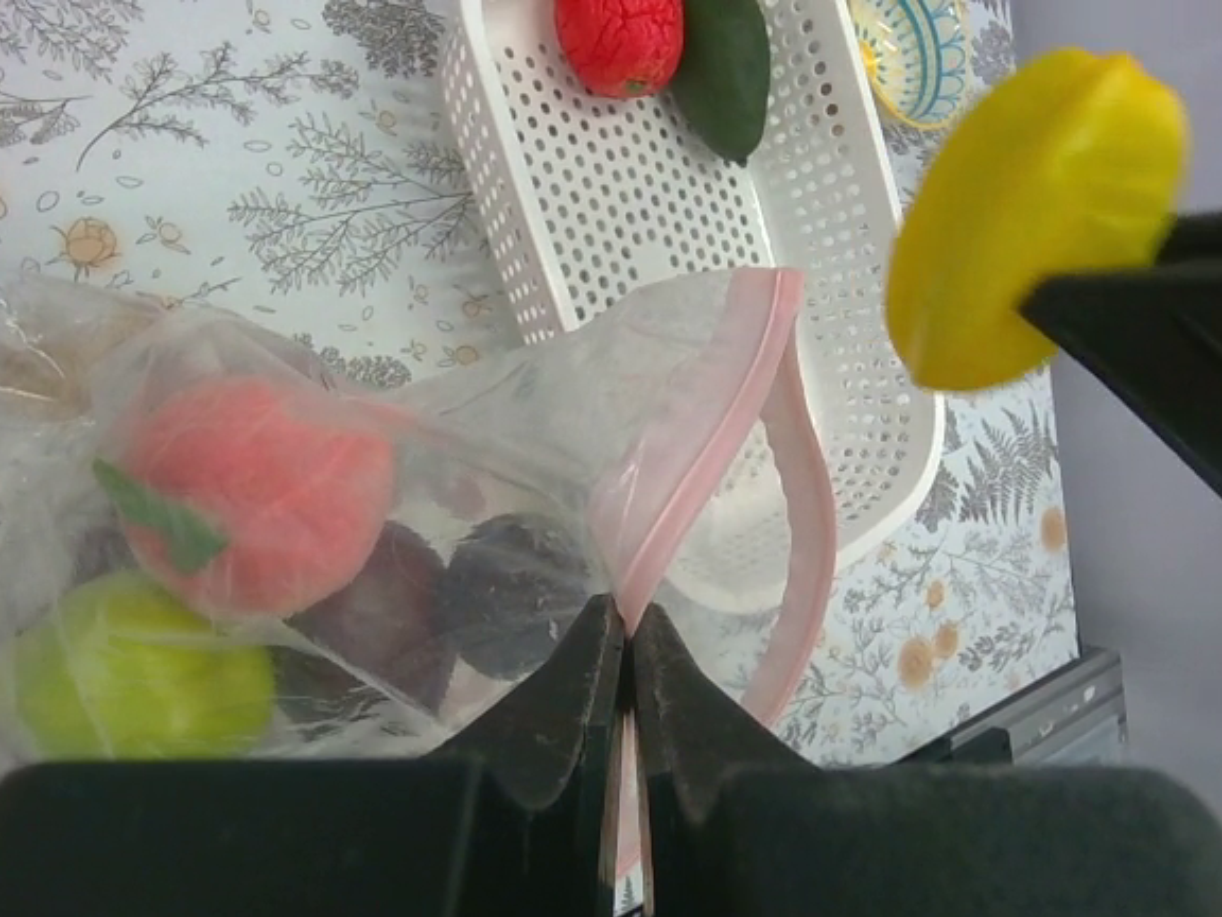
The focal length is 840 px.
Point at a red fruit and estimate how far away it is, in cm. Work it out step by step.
Pixel: (620, 43)
Opposite edges: (563, 48), (682, 48)
Size in the image = 682 - 563 = 119 px
Real size ≈ 6.0 cm
Distance from the camera = focal length × real size / size in the image = 840 × 6.0 / 119 = 42.4 cm
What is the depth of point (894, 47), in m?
0.585
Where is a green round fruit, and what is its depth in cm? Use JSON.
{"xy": [121, 678], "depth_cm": 23.8}
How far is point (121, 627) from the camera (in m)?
0.240
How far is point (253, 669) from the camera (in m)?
0.268
